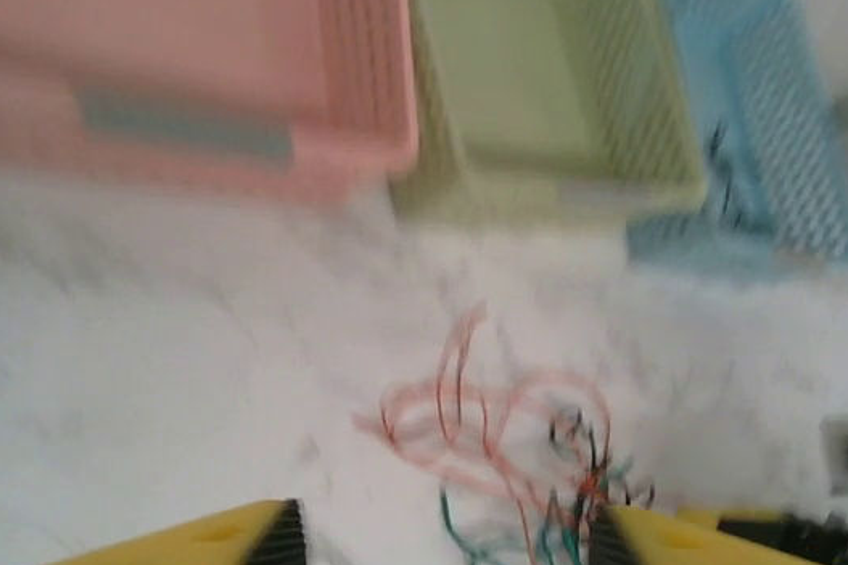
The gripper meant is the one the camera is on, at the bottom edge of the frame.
Q1. From where the fingers are now, what move reaches the pink basket located at (243, 76)? Give all three directions. Measure in inches. Number only. Positive means right and down and forward.
A1. [-4.7, -1.2, 12.2]

